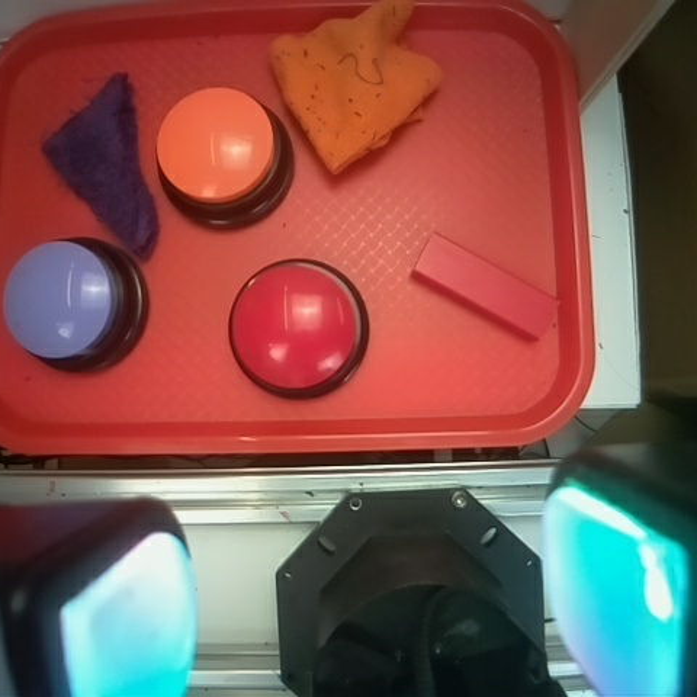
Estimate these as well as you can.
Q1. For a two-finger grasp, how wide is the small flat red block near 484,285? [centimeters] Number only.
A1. 3.0

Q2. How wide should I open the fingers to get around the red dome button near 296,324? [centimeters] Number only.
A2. 8.5

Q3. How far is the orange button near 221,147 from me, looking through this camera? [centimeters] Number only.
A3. 28.7

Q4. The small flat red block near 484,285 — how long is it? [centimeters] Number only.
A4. 9.4

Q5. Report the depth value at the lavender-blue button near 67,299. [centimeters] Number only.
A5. 28.5

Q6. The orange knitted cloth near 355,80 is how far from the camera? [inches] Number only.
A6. 11.8

